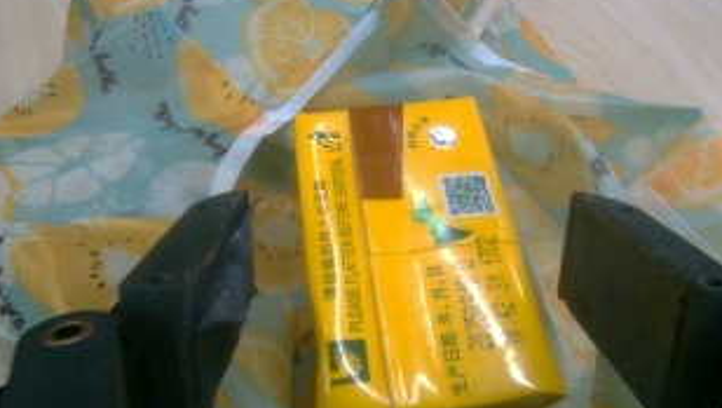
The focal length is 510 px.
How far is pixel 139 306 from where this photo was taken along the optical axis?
64 millimetres

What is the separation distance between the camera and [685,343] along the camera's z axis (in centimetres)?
6.9

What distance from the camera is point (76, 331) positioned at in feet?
0.21

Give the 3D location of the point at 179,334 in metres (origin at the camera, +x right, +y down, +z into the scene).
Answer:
(-0.023, 0.017, 0.065)

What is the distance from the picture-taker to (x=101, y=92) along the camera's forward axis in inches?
7.01

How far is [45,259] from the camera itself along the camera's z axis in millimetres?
101

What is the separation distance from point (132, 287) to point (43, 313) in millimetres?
47

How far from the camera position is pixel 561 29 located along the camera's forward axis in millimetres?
289

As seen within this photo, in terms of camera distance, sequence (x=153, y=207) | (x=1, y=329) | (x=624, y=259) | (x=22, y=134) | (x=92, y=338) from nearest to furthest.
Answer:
(x=92, y=338) → (x=624, y=259) → (x=1, y=329) → (x=153, y=207) → (x=22, y=134)

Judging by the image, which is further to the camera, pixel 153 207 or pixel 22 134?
pixel 22 134

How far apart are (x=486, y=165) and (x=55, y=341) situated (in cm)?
8.2

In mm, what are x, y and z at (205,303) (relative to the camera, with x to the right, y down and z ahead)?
(-22, 14, 72)

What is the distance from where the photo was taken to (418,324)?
0.09 m

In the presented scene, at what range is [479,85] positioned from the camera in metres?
0.17

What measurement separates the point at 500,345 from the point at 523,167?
0.09 m

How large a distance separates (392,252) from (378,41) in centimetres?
10.0

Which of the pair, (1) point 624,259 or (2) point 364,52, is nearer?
(1) point 624,259

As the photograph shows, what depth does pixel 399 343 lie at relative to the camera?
0.290 ft

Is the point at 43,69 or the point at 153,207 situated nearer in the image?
the point at 153,207

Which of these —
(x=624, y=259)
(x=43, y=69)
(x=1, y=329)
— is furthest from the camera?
(x=43, y=69)

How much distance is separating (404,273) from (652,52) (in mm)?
265

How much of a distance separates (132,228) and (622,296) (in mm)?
98

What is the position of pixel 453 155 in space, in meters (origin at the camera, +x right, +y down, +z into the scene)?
(0.020, -0.010, 0.108)
